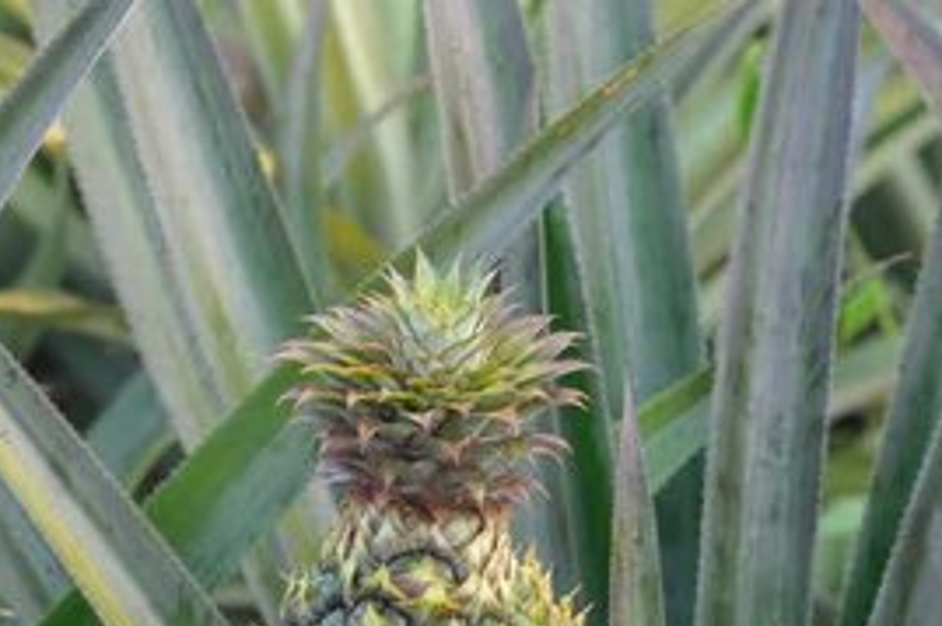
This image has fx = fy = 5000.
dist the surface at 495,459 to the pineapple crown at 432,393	0.03 m.
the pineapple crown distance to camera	1.61 m.
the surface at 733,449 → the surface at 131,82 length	0.28 m.
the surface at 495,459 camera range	1.62 m.
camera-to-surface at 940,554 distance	1.82 m.
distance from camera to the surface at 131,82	1.93 m.
